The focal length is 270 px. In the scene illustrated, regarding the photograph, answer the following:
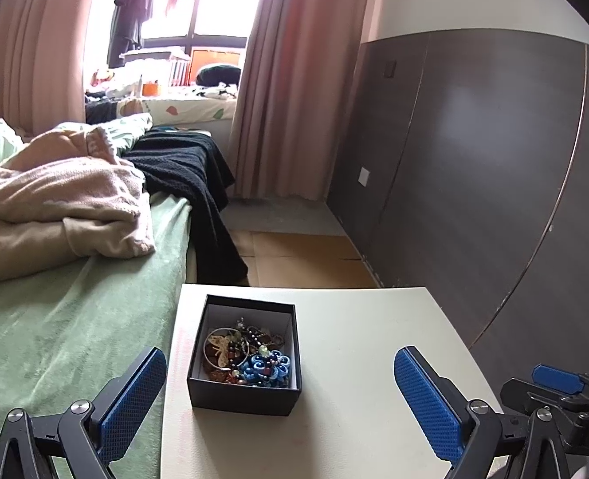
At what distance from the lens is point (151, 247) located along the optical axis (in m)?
0.436

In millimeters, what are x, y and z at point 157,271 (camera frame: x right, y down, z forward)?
(-221, 48, 399)

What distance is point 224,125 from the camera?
1.516m

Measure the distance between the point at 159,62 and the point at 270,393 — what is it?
187.3 cm

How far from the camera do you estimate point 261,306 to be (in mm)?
303

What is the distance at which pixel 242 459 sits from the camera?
0.187 m

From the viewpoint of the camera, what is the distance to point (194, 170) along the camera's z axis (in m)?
0.797

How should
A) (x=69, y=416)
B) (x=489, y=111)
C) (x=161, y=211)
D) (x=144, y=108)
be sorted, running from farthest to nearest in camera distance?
(x=144, y=108) → (x=489, y=111) → (x=161, y=211) → (x=69, y=416)

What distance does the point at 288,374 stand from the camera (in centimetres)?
25.6

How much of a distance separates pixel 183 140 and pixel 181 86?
4.416ft

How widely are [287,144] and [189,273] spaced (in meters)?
1.122

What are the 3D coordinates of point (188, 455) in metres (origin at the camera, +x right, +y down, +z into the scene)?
(-0.095, 0.194, 0.177)

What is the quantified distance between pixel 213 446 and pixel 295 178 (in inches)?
64.61

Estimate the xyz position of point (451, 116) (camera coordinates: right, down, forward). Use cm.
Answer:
(56.3, -45.2, 79.2)

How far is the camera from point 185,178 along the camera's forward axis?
2.239ft

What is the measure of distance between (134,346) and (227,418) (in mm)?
143

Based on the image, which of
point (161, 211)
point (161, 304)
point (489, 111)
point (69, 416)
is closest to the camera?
point (69, 416)

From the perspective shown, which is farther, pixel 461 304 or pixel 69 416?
pixel 461 304

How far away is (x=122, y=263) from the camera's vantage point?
38.8 centimetres

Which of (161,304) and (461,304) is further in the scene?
(461,304)

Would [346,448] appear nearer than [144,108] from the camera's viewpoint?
Yes

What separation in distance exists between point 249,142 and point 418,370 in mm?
1554

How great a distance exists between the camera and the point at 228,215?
1.539 meters
